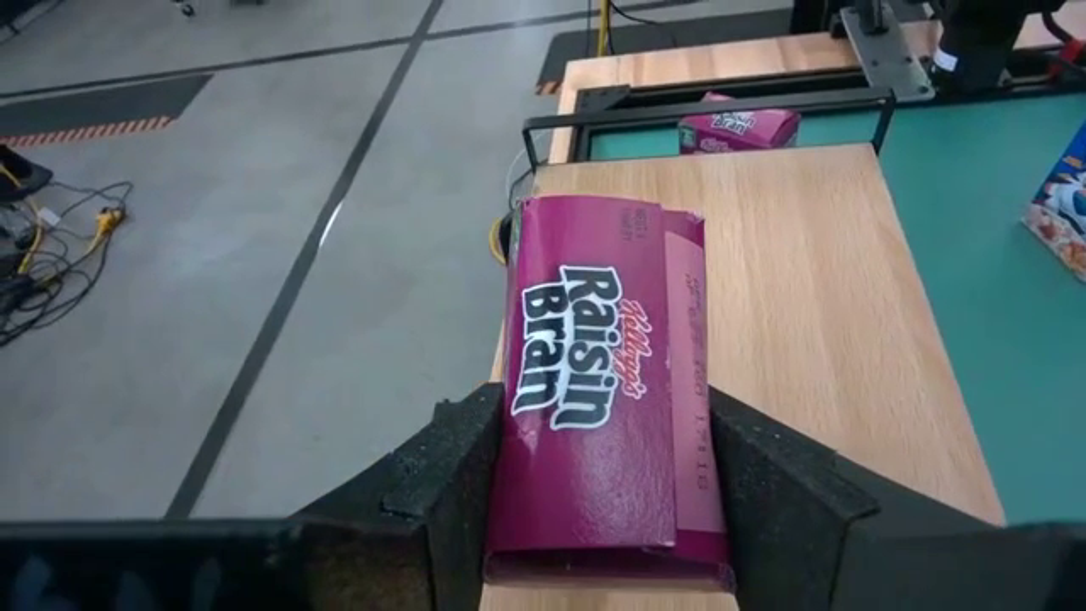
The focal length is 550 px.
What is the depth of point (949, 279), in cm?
41.4
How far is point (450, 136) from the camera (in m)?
2.299
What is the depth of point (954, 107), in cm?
52.6
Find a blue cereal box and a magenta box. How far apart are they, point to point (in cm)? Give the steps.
Blue cereal box: at (1054, 219), depth ≈ 40.3 cm
Magenta box: at (604, 498), depth ≈ 7.7 cm
Offset across the image ≈ 37.9 cm
Depth offset = 40.3 − 7.7 = 32.6 cm
Total distance = √(offset across the image² + depth offset²) = √(37.9² + 32.6²) = 50.0 cm
